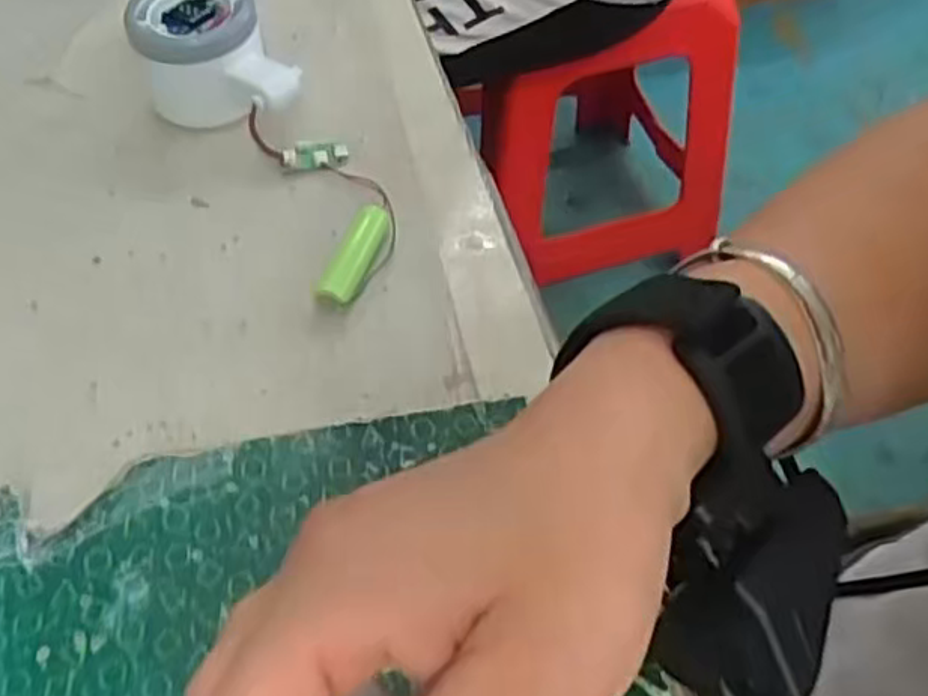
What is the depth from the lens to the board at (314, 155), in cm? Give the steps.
Edge pixels: (279, 156), (349, 156)
Physical size parallel to the image plane ~ 3.1 cm
Apparent size = 349 - 279 = 70 px
Focal length ~ 910 px
Distance from the camera = focal length * physical size / apparent size = 910 * 3.1 / 70 = 40.3 cm
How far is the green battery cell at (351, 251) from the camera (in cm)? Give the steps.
Edge pixels: (386, 209), (331, 303)
Physical size parallel to the image plane ~ 4.4 cm
Apparent size = sqrt((386 - 331)**2 + (303 - 209)**2) = 109 px
Distance from the camera = focal length * physical size / apparent size = 910 * 4.4 / 109 = 36.7 cm
